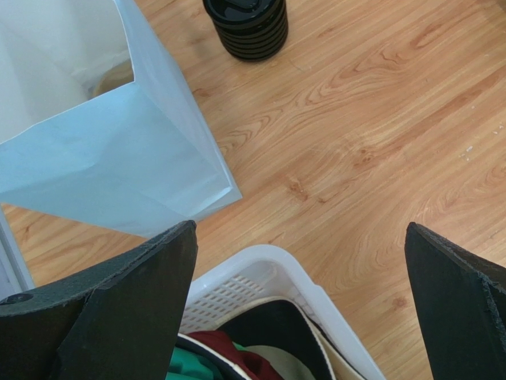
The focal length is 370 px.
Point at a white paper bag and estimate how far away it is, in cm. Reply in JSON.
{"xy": [107, 160], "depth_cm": 23.5}
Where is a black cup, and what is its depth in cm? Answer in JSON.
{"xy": [244, 2], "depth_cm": 41.3}
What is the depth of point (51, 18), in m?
0.362
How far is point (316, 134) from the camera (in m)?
0.458
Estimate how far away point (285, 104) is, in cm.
47.0
